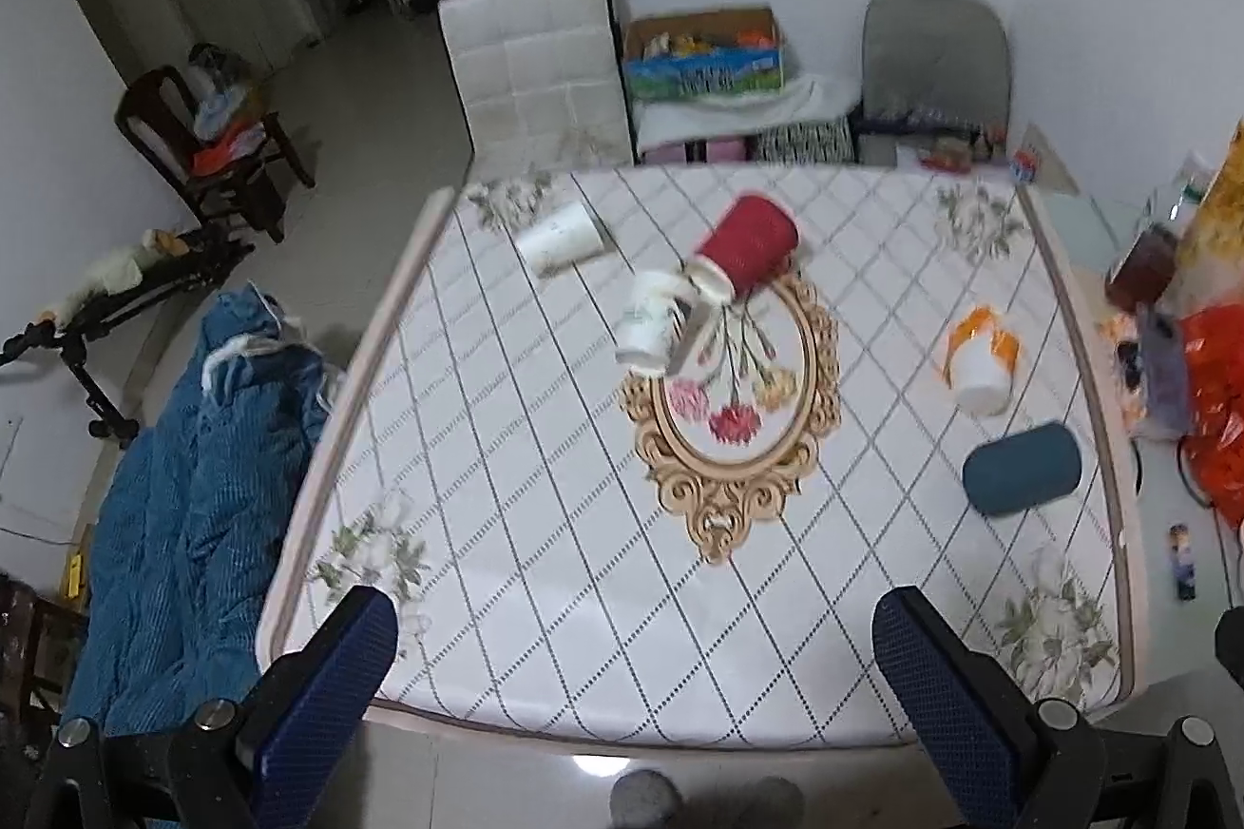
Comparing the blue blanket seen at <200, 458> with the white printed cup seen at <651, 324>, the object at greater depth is the blue blanket.
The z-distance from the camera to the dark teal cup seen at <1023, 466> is 0.46 m.
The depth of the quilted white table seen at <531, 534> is 0.56 m.
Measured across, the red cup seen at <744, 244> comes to 0.08 m.
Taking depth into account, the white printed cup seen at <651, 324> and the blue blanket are 0.96 m apart.
